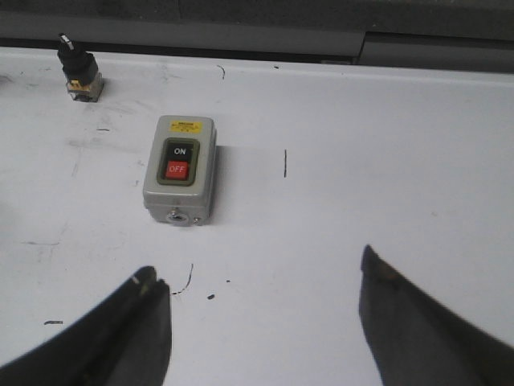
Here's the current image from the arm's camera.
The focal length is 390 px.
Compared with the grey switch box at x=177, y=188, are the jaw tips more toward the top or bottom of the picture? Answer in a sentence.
The jaw tips are nearer the bottom of the picture than the grey switch box at x=177, y=188.

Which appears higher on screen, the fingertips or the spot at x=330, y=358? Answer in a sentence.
In the 2D image, the fingertips appear higher than the spot at x=330, y=358.

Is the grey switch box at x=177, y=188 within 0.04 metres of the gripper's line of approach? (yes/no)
No.

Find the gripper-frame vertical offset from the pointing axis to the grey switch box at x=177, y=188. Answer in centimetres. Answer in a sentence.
For the arm to point straight at the grey switch box at x=177, y=188, its up/down shift in the gripper's own frame is 5.4 centimetres down.

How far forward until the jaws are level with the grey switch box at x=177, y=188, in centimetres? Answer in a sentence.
Depth-wise, along the approach, the grey switch box at x=177, y=188 lies in front of the fingers by 22.3 centimetres.

